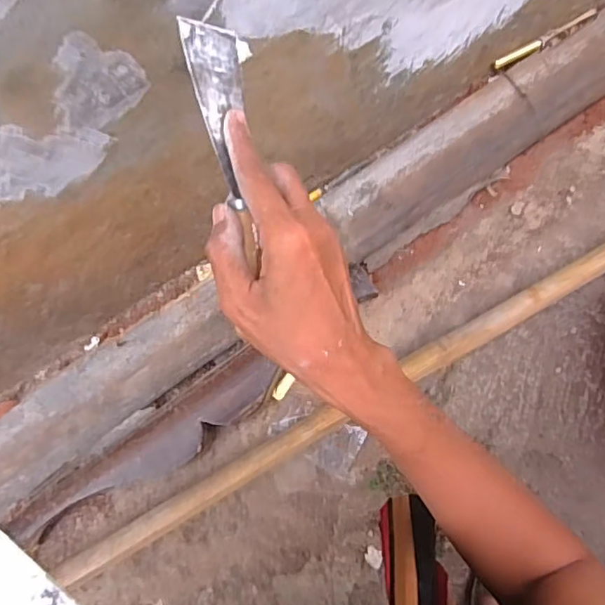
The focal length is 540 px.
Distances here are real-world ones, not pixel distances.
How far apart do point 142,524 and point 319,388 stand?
319 millimetres

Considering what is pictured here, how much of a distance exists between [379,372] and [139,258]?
287 mm

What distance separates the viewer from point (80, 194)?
0.41m

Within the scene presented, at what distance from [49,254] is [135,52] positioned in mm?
176

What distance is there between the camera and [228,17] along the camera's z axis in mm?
349

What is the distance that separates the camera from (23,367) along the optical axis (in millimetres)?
577

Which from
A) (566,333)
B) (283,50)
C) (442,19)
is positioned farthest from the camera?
(566,333)

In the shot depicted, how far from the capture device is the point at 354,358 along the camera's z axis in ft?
0.98

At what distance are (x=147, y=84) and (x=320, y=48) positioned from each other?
12.6 cm

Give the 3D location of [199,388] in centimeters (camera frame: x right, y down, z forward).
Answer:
(-9.4, 8.9, 56.3)

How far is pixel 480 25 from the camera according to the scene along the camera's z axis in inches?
19.29

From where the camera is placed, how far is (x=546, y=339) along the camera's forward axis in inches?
21.77

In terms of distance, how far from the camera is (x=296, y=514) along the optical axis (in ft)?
1.88

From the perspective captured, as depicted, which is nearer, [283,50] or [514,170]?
[283,50]

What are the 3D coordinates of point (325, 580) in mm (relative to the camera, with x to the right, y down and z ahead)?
(28, 294, 548)

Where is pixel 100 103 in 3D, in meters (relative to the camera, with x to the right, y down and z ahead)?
(-0.109, -0.113, 0.358)

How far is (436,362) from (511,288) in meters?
0.14

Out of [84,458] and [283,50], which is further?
[84,458]

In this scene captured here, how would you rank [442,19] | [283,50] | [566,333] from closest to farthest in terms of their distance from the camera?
[283,50], [442,19], [566,333]

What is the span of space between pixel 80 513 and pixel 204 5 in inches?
19.83

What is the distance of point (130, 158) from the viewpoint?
40.8cm

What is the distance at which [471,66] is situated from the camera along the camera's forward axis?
1.783ft
